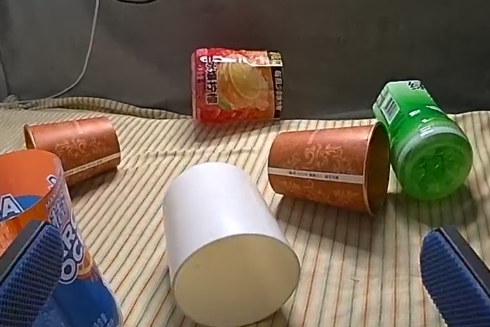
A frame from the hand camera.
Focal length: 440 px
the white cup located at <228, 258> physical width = 7 centimetres
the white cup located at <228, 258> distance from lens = 22 centimetres
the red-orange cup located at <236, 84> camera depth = 45 centimetres
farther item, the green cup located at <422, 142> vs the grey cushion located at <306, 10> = The grey cushion
